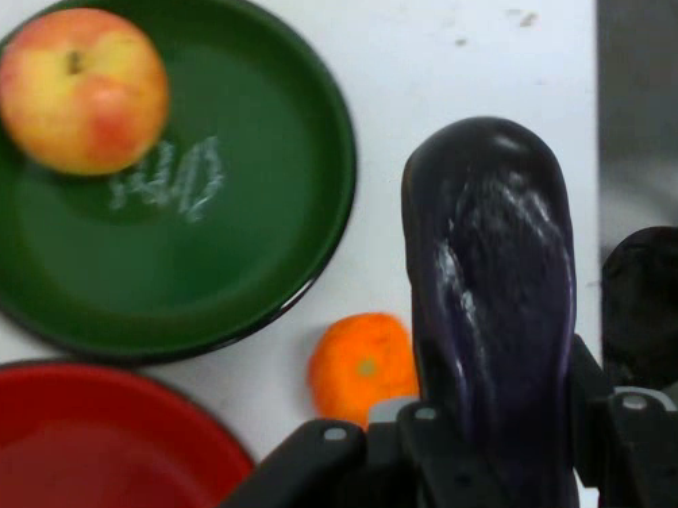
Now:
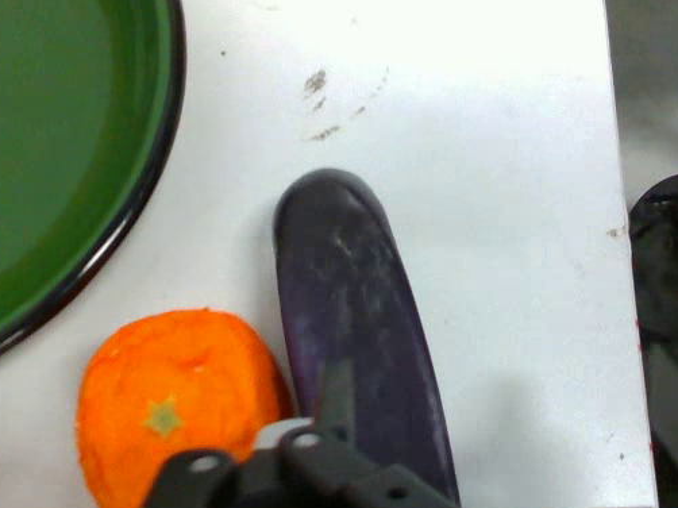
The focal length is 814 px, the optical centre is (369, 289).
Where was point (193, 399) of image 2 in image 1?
[379, 359]
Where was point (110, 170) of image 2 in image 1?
[318, 230]
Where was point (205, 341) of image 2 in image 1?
[384, 330]
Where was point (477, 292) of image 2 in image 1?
hidden
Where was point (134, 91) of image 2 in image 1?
[332, 184]
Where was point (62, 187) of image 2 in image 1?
[287, 236]
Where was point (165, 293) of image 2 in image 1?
[339, 301]
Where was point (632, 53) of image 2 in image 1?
[623, 121]
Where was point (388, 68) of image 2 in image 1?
hidden
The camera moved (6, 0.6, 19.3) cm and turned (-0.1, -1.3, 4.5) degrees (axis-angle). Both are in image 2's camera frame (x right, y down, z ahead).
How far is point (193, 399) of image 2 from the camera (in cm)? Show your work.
Match in image 1: (379, 359)
Lens distortion: small
Corrected for the turn = (379, 359) rotated by (0.1, 1.3, -4.5) degrees = (403, 356)
Parallax in x = 403 - 193 = 210 px
Pixels from centre = 403 - 369 = 34 px
Depth = (focal length * move right - pixels from centre * move ahead) / parallax = (814 * 6 - 34 * 19.3) / 210 = (4884 - 656.2) / 210 = 4227.8 / 210 = 20.1 cm
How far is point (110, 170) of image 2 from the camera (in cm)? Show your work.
Match in image 1: (318, 230)
Lens distortion: small
Corrected for the turn = (318, 230) rotated by (0.1, 1.3, -4.5) degrees = (332, 232)
Parallax in x = 332 - 110 = 222 px
Pixels from centre = 332 - 369 = -37 px
Depth = (focal length * move right - pixels from centre * move ahead) / parallax = (814 * 6 - (-37) * 19.3) / 222 = (4884 - (-714.1)) / 222 = 5598.1 / 222 = 25.2 cm
